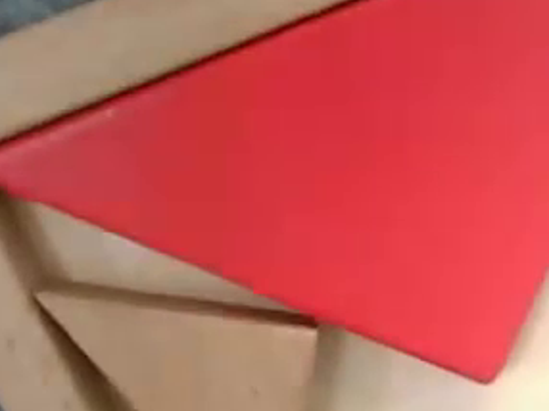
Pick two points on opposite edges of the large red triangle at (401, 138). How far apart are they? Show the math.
True span: about 5.1 cm
Opposite edges: (347, 2), (496, 372)
Span in pixels = sqrt((496 - 347)^2 + (372 - 2)^2) = 399 px
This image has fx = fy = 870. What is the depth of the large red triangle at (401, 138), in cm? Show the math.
Depth = focal length * true span / span in pixels = 870 * 5.1 / 399 = 11.1 cm
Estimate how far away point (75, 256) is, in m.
0.118
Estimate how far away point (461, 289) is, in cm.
11.5
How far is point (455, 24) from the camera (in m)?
0.108
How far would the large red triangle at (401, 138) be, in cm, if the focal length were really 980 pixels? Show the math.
Depth = focal length * true span / span in pixels = 980 * 5.1 / 399 = 12.5 cm
